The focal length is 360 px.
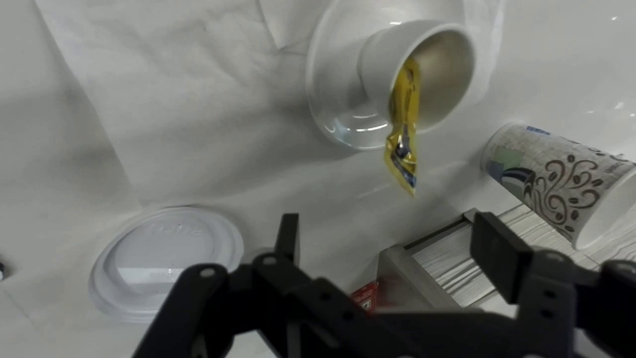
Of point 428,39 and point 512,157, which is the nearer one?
point 428,39

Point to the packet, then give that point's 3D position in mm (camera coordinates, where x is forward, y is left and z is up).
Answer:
(405,117), at (191, -45, 33)

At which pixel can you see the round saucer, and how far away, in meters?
(330, 84), 0.222 meters

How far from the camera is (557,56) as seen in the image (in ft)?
1.119

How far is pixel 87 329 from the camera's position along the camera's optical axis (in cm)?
24.8

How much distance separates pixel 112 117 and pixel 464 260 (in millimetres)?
347

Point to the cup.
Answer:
(385,64)

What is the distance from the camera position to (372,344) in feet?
0.244

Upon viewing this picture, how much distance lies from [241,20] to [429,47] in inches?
4.31

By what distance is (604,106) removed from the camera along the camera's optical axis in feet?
1.480

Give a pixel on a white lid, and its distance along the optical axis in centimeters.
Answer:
[173, 249], 24.1 centimeters

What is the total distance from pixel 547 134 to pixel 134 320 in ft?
1.244

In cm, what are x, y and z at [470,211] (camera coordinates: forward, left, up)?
(42.7, -17.6, -3.6)

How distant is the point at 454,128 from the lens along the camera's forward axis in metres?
0.325

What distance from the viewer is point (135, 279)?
0.238 m

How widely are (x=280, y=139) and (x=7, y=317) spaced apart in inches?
7.59

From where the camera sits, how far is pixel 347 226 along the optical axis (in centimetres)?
32.9

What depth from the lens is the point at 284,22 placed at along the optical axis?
0.196 metres

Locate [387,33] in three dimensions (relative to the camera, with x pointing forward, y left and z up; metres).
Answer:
(0.210, -0.039, 0.085)

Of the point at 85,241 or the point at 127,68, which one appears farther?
the point at 85,241
